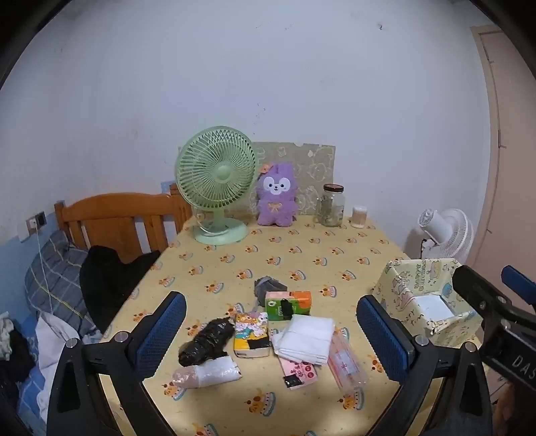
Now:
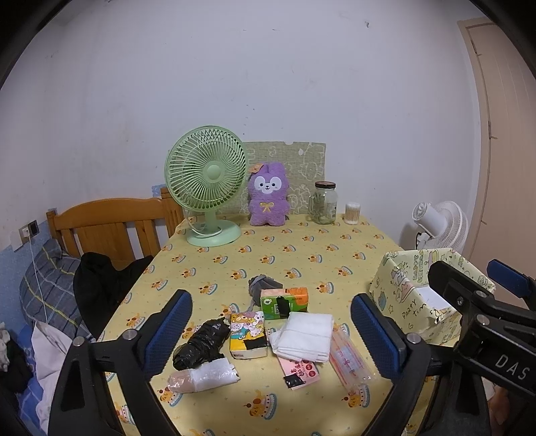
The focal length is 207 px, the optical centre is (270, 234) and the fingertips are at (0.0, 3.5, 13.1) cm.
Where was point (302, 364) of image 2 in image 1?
[302, 366]
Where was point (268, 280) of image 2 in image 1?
[273, 282]
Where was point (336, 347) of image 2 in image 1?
[335, 351]
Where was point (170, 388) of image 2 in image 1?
[175, 383]
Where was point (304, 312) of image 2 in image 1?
[306, 315]
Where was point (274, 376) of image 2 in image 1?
[274, 375]
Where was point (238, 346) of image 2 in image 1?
[242, 345]
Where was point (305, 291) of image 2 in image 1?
[309, 294]
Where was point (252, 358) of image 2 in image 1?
[254, 357]
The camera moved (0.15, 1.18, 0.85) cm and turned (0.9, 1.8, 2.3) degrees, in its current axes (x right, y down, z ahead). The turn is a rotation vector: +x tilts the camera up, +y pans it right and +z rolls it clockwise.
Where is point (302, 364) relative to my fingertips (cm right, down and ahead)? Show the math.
Match in image 1: (302, 366)
Lens distortion: too large to triangulate
Depth by eye ≈ 22.9 cm
Right of the camera ≈ 4.2 cm
Down from the camera ≈ 17.0 cm
Offset = (right, down, depth) - fingertips = (4.2, 17.0, 22.9) - (0.0, 3.5, 13.1) = (4.2, 13.5, 9.8) cm
Between the fingers? no
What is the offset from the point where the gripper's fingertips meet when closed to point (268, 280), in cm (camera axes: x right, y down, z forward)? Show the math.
Match in image 1: (273, 282)
Lens distortion: small
Corrected for the turn = (273, 282) rotated by (-0.9, -1.8, -2.3) degrees = (268, 285)
Shift in y = 285 - 280 = 5 px, too small to triangulate
Depth by eye ≈ 36.9 cm
Right of the camera ≈ -0.4 cm
Down from the camera ≈ 8.4 cm
Offset = (right, down, depth) - fingertips = (-0.4, 8.4, 36.9) - (0.0, 3.5, 13.1) = (-0.4, 4.9, 23.8) cm
Between the fingers? no
